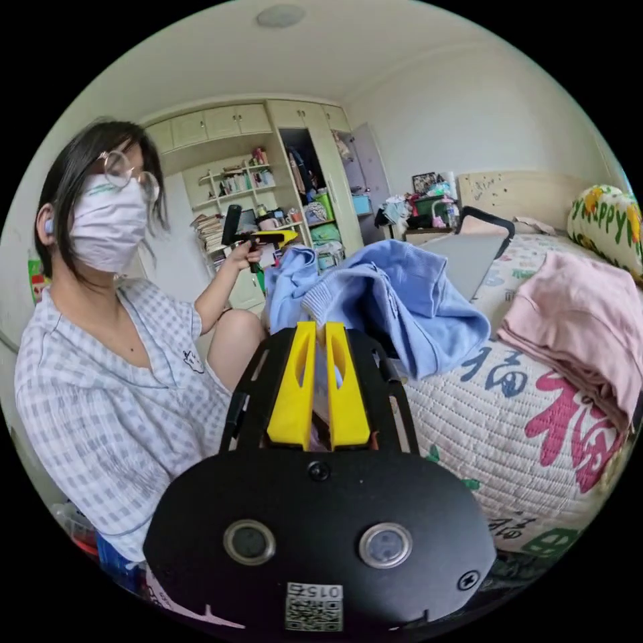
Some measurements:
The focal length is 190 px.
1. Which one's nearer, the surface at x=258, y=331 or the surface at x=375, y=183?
the surface at x=258, y=331
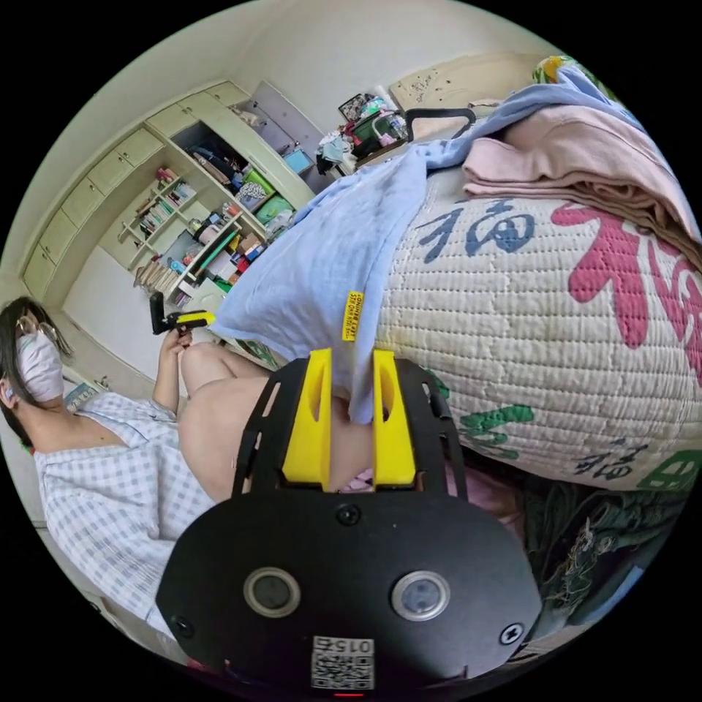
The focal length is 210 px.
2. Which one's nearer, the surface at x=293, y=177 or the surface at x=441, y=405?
the surface at x=441, y=405
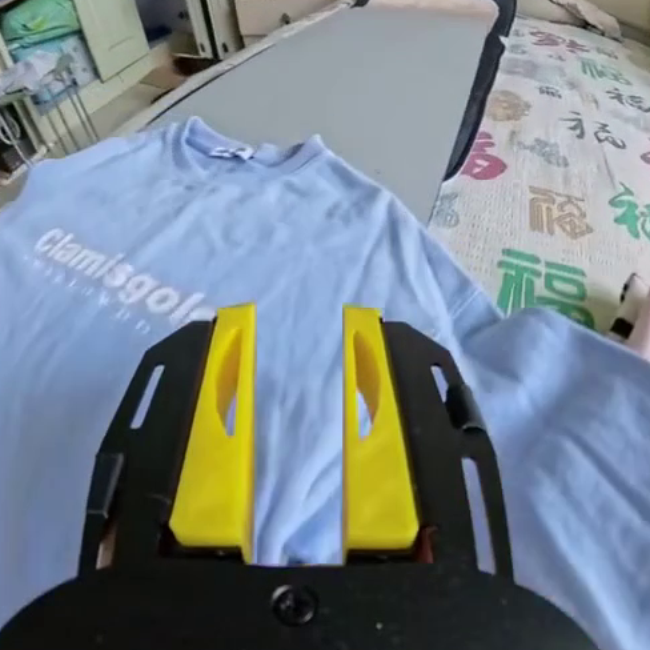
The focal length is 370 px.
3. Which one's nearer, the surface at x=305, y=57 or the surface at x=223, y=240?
the surface at x=223, y=240
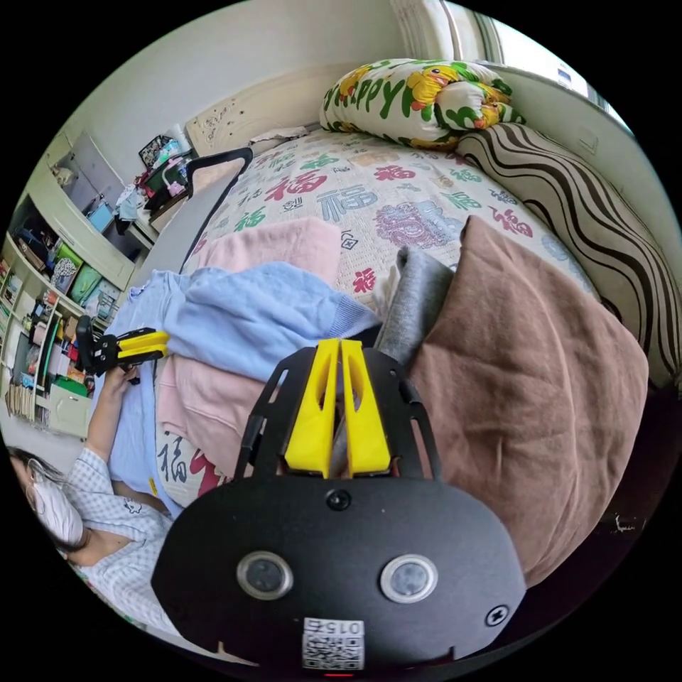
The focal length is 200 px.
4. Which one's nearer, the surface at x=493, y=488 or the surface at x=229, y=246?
the surface at x=493, y=488
